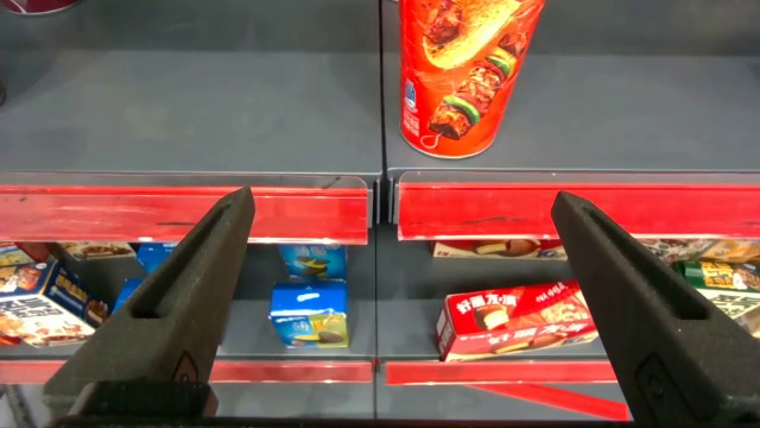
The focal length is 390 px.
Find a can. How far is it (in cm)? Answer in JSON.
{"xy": [466, 36], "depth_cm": 18.6}
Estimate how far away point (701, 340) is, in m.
0.072
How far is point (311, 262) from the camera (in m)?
0.565
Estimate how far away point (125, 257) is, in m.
0.613
